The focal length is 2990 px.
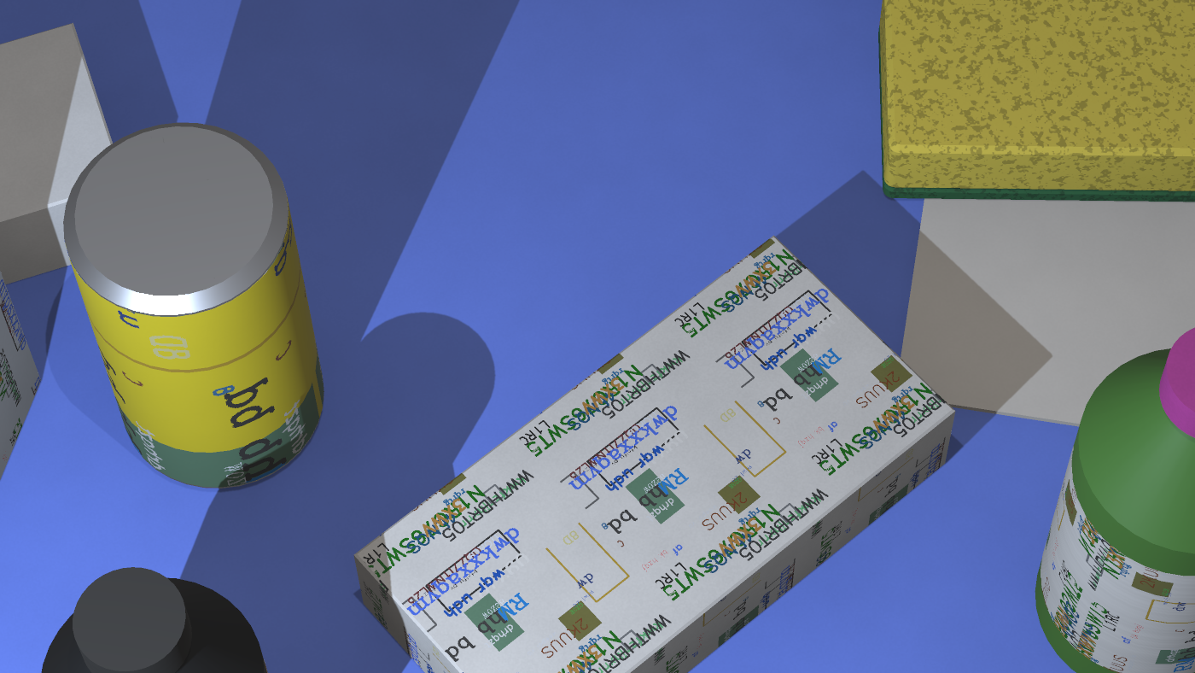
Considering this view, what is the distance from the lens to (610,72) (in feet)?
3.418

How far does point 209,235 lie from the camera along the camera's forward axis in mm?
870

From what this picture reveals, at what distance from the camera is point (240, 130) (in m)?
1.032

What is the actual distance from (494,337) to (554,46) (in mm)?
118

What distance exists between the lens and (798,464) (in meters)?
0.925

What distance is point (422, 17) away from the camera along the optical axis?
1.054m

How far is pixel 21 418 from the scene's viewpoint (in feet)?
3.196

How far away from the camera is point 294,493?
37.98 inches

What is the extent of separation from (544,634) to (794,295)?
5.54 inches

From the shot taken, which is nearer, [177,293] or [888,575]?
[177,293]

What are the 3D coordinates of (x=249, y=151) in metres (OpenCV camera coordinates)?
(-0.103, -0.055, 0.884)

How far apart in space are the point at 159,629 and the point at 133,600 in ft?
0.036

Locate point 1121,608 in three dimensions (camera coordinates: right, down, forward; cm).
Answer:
(15.4, 8.0, 87.8)

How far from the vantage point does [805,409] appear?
93.4 cm

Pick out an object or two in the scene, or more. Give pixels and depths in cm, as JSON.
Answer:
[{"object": "can", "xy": [197, 302], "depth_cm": 86.1}]

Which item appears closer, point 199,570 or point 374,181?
point 199,570

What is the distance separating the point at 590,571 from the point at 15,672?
0.185m
